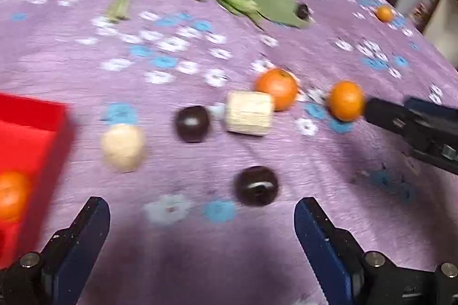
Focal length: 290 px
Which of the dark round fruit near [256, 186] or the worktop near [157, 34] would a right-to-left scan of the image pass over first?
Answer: The dark round fruit.
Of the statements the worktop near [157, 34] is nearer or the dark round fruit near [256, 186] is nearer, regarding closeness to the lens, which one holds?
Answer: The dark round fruit is nearer.
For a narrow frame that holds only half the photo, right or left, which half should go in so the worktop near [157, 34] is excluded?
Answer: Right.
